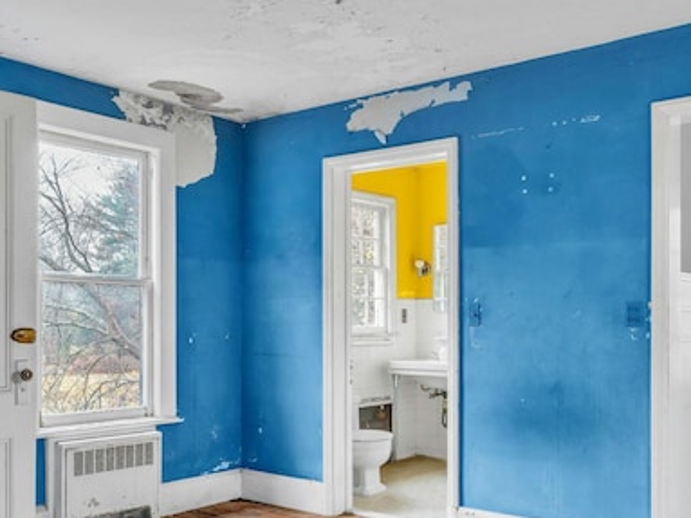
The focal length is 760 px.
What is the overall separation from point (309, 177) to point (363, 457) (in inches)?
77.7

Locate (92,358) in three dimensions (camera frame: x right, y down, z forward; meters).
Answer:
(-1.51, 0.59, 4.50)

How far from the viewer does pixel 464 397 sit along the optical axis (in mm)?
4285

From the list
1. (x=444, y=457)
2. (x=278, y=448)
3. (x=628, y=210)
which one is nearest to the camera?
(x=628, y=210)

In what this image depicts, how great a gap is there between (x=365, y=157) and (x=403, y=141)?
0.30 m

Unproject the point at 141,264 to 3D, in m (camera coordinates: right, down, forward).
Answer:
(-1.29, 0.04, 4.80)

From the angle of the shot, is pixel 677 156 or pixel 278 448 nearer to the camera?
pixel 677 156

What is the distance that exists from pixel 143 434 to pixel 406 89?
262 centimetres

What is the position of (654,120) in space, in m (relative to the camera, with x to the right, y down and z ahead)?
(1.48, -0.66, 3.75)

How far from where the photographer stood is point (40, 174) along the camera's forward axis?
434 cm

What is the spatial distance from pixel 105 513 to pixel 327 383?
5.14 feet

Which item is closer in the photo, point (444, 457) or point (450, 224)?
point (450, 224)

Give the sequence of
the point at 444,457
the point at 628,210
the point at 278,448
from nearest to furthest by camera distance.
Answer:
the point at 628,210, the point at 278,448, the point at 444,457

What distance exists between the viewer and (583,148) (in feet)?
13.0

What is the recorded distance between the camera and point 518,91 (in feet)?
13.9

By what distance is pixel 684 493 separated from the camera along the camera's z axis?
3929 millimetres

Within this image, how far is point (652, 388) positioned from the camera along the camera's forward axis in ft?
12.1

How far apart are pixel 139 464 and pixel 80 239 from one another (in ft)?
4.58

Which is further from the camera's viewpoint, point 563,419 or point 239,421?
point 239,421

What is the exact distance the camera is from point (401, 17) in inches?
143

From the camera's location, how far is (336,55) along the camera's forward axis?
4.13 metres

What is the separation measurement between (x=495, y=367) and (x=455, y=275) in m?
0.57

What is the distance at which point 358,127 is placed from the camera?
16.1 feet
